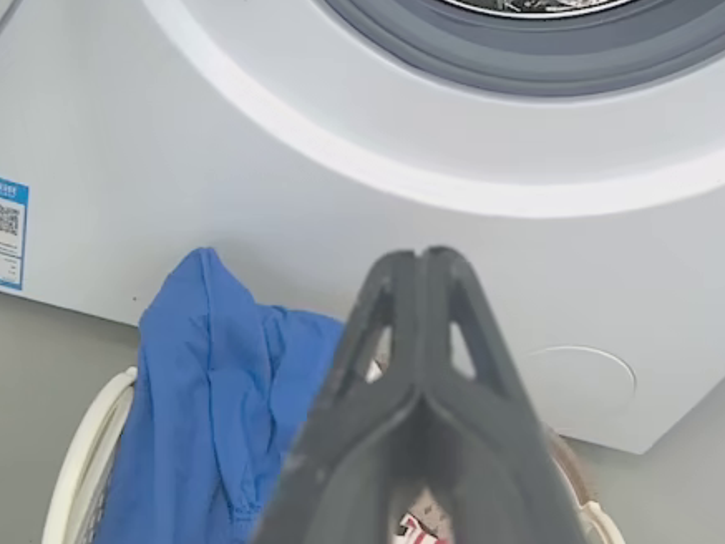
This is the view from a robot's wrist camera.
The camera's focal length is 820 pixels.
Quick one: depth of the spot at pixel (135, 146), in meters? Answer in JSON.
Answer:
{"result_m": 0.524}
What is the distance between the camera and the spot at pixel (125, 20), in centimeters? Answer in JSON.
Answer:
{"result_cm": 46.0}
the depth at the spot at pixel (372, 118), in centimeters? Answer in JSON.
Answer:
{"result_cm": 50.8}
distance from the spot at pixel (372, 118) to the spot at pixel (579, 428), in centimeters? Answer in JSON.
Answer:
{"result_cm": 34.4}
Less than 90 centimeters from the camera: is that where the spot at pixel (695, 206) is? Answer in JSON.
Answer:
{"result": true}
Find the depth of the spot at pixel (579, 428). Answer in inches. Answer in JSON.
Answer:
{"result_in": 27.2}
